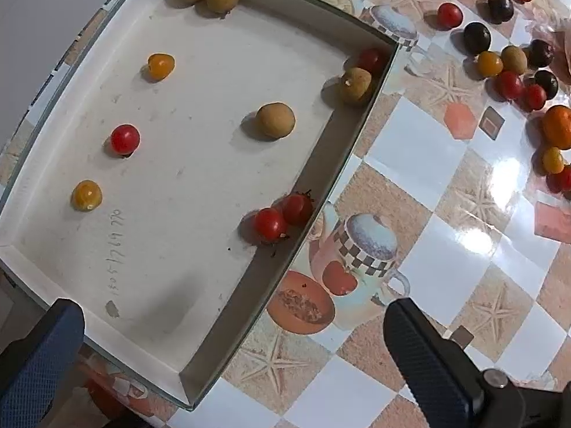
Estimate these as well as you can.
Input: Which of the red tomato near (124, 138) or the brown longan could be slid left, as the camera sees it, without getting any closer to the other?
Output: The red tomato.
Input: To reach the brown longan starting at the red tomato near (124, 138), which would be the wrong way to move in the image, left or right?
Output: Left.
